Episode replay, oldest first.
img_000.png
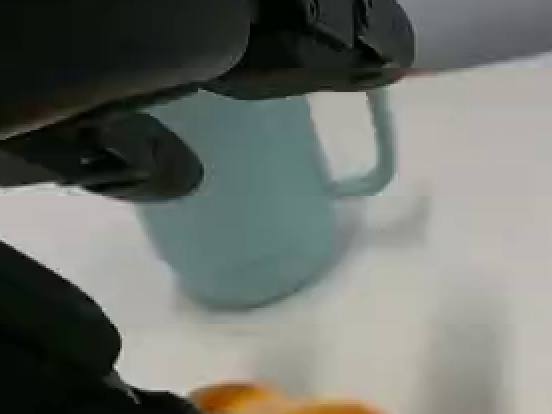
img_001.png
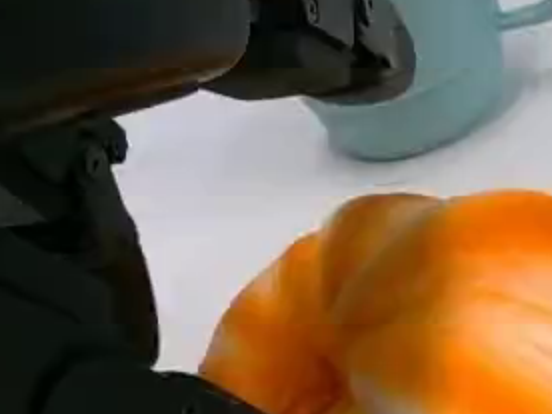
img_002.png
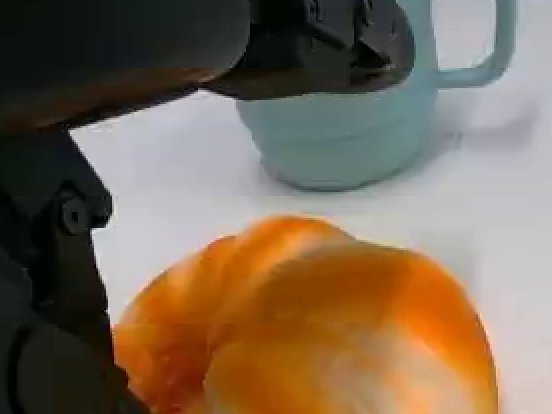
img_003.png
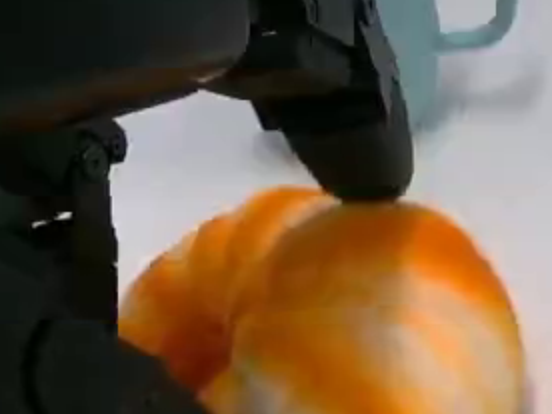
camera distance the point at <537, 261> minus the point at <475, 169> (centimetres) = -4.9
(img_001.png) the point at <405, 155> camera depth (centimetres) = 27.9
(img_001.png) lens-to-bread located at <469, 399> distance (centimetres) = 11.8
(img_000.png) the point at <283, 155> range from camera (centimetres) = 27.7
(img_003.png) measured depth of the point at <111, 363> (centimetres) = 10.8
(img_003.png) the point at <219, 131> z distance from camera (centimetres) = 34.2
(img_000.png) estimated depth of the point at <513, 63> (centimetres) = 42.1
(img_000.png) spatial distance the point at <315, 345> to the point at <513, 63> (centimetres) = 21.9
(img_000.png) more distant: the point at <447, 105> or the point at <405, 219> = point at <447, 105>
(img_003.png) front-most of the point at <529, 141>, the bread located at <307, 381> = bread located at <307, 381>
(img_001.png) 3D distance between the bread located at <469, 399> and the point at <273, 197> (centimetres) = 18.8
